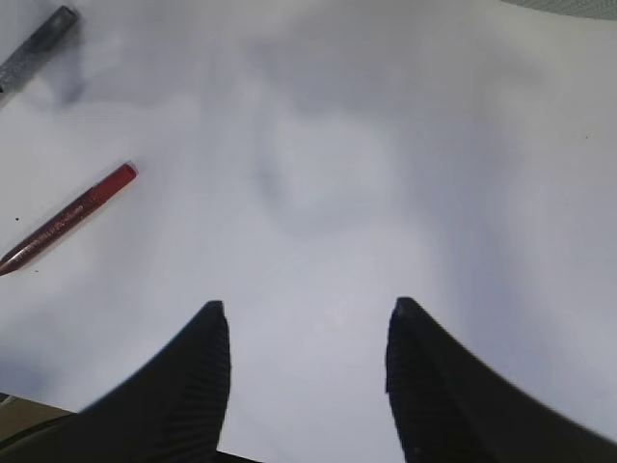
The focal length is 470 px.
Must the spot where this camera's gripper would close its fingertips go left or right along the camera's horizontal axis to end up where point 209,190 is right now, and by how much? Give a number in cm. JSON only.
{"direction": "left", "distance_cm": 7.2}

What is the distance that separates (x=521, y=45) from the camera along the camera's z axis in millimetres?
308

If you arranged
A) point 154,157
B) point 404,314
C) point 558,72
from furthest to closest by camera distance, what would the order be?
1. point 154,157
2. point 558,72
3. point 404,314

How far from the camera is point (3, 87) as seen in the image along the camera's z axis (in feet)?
1.116

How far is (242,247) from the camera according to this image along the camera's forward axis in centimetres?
34.2

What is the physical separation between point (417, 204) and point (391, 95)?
3.00 inches

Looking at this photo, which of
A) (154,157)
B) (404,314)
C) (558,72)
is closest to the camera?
(404,314)

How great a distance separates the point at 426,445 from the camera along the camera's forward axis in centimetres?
9.0

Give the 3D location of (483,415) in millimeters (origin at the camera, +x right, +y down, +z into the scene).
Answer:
(26, 30, 70)

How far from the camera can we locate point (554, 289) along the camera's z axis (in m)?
0.322

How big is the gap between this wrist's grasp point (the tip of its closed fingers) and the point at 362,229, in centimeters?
21.4

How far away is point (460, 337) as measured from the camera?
33.2cm

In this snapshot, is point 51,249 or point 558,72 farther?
point 51,249

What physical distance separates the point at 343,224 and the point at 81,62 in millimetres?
220

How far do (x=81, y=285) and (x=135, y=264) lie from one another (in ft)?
0.151

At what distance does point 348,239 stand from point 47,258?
0.226m

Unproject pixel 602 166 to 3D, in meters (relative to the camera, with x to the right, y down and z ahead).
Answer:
(0.190, -0.031, 0.311)

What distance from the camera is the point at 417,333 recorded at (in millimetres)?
97

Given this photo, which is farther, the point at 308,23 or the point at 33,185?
the point at 33,185

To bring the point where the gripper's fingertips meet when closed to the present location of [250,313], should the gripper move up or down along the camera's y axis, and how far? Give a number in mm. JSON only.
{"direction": "down", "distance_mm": 47}

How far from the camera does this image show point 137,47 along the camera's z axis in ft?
1.099

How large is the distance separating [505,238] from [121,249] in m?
0.273

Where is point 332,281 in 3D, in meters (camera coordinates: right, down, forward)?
(0.015, 0.048, 0.338)

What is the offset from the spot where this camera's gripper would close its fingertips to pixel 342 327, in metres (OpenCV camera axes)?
(0.024, 0.056, 0.219)

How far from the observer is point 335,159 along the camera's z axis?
328 mm

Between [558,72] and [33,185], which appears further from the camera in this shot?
[33,185]

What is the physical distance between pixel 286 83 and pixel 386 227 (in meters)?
0.121
